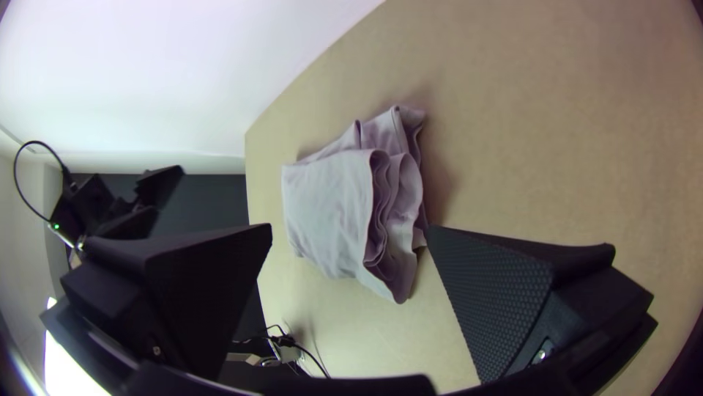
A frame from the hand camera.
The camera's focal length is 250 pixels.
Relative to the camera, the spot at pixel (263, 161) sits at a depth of 68.7 centimeters.
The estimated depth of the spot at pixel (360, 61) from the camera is 35.6 centimeters.
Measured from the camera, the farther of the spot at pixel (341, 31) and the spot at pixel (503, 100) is the spot at pixel (341, 31).
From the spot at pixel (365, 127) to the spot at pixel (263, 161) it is 45.9 centimeters.
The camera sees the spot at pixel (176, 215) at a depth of 141.1 centimeters.
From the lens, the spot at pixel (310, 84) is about 47.6 centimeters away.
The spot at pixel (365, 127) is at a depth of 31.2 centimeters.
